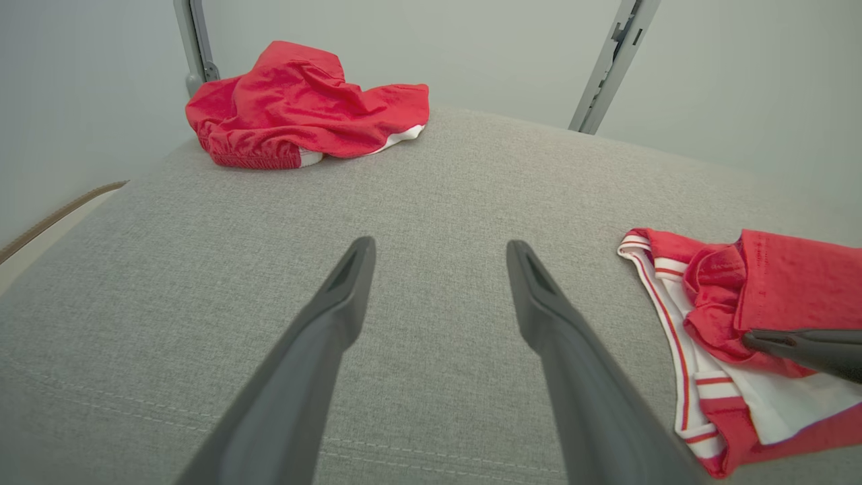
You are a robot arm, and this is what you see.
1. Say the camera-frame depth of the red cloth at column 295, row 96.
13.5 in
